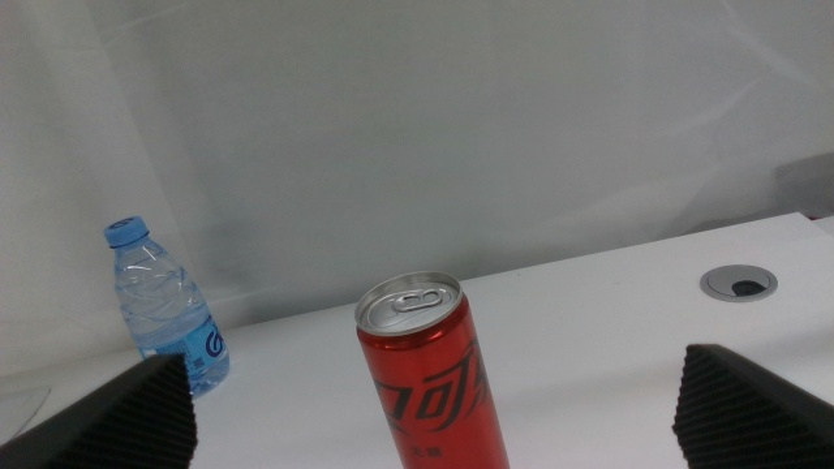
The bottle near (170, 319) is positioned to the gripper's left.
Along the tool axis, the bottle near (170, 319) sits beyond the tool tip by 35 centimetres.
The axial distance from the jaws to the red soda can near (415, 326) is 13 centimetres.
